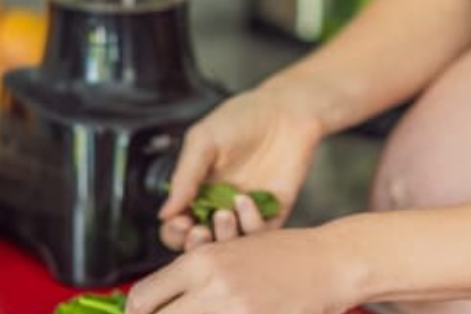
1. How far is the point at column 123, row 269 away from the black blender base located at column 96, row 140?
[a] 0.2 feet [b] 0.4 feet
[b]
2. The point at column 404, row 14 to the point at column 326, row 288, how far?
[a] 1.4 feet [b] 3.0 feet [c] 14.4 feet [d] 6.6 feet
[a]
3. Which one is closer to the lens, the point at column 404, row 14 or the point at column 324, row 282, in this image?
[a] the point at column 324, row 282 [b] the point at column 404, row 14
[a]
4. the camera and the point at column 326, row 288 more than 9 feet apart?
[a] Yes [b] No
[b]
